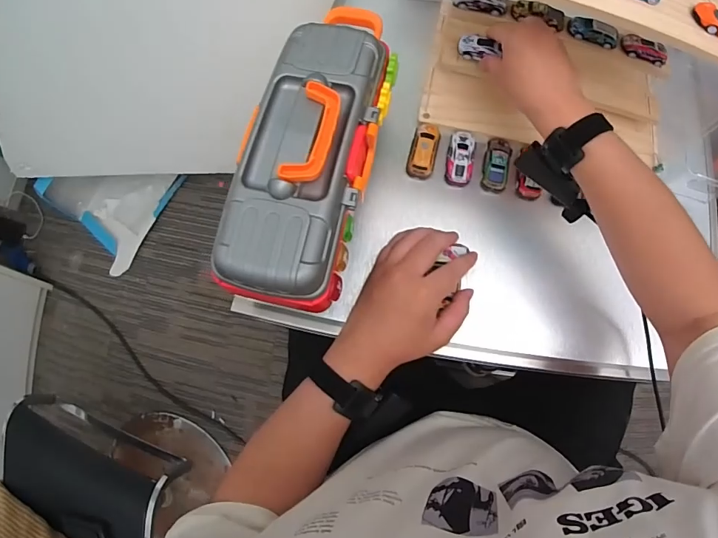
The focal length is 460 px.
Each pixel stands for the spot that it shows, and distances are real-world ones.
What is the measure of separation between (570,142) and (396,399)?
29.9 centimetres

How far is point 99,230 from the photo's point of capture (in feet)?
4.00

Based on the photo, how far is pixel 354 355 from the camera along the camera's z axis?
0.42 meters

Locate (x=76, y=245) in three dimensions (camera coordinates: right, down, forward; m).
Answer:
(-0.888, -0.050, 1.213)

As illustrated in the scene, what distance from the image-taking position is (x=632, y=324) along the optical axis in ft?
1.52

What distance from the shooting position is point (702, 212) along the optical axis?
487mm

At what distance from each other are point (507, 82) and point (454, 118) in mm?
141

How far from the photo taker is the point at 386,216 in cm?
50.0

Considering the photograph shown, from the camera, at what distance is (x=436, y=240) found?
449mm

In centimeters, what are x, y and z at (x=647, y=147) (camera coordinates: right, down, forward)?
(37.5, -15.8, 49.5)

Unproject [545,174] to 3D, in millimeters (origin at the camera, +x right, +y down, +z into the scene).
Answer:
(177, -90, 404)

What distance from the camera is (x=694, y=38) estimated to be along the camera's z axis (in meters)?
0.27

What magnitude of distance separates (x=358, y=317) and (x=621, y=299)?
1.014 ft

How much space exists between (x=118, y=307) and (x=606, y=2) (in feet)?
4.49

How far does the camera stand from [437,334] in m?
0.42

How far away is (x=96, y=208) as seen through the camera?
1.23 meters

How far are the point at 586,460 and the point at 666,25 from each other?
53.1 cm
